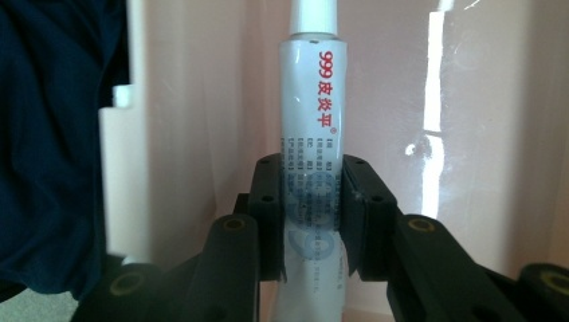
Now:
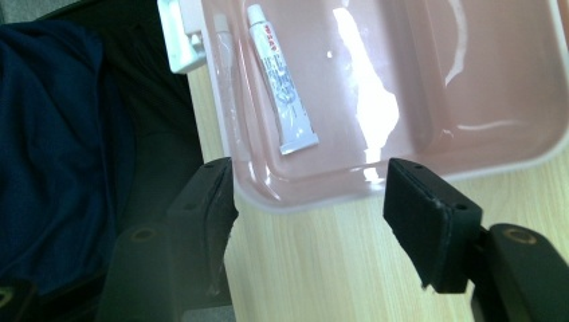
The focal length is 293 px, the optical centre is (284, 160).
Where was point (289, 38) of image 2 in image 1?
[353, 107]
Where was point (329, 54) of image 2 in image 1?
[409, 149]
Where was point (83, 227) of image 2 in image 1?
[66, 247]
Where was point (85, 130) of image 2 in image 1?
[78, 144]
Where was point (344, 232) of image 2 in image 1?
out of view
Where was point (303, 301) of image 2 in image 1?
out of view
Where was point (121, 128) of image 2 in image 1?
hidden
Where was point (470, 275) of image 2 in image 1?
on the gripper
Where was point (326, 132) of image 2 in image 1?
hidden
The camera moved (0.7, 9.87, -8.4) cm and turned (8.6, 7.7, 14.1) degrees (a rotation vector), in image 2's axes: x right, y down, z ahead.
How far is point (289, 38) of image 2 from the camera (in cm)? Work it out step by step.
Same point in image 1: (353, 107)
Lens distortion: small
Without the rotation = (353, 107) rotated by (-8.6, -7.7, -14.1) degrees = (303, 142)
Parallax in y = 142 - 38 = 104 px
Pixels from centre = 142 - 160 = -18 px
Depth = (focal length * move down - pixels from centre * move ahead) / parallax = (293 * 9.87 - (-18) * (-8.4)) / 104 = (2891.91 - 151.2) / 104 = 2740.71 / 104 = 26.4 cm
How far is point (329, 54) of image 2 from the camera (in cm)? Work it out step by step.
Same point in image 1: (409, 149)
Lens distortion: small
Without the rotation = (409, 149) rotated by (-8.6, -7.7, -14.1) degrees = (364, 168)
Parallax in y = 168 - 54 = 114 px
Pixels from centre = 168 - 160 = 8 px
Depth = (focal length * move down - pixels from centre * move ahead) / parallax = (293 * 9.87 - 8 * (-8.4)) / 114 = (2891.91 - (-67.2)) / 114 = 2959.11 / 114 = 26.0 cm
